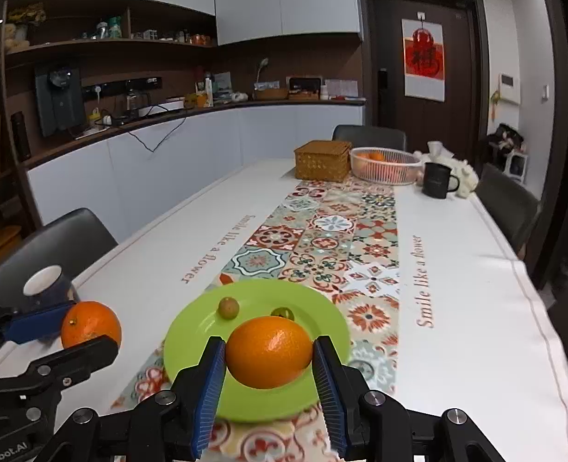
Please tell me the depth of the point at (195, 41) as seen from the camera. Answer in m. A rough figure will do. 1.75 meters
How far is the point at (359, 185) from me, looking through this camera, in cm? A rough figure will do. 85 centimeters
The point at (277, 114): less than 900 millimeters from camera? nope
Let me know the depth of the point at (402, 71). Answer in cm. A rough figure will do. 186 centimeters
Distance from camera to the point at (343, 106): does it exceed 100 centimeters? yep
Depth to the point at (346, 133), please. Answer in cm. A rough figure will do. 132 centimeters
